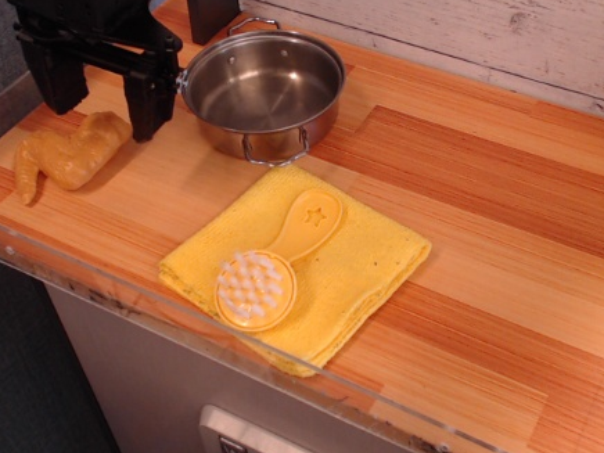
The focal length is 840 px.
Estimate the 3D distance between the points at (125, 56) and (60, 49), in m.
0.039
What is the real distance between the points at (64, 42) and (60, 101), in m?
0.043
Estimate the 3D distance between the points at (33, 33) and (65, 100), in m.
0.048
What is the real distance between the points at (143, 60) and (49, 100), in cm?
7.8
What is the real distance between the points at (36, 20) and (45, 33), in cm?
0.8
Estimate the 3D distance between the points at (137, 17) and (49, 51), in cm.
5.4
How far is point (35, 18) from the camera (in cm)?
44.7
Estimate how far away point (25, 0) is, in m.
0.439
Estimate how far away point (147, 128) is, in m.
0.453
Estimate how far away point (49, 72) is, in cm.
45.7
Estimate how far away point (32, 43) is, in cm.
44.2
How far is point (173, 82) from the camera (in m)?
0.432
